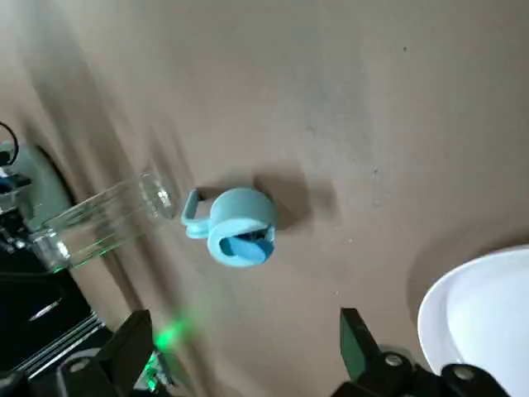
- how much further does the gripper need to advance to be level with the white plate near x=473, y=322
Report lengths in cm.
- About 6.9 cm, forward only.
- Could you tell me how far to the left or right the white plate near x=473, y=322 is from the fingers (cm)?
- From here, 15.7 cm to the right.
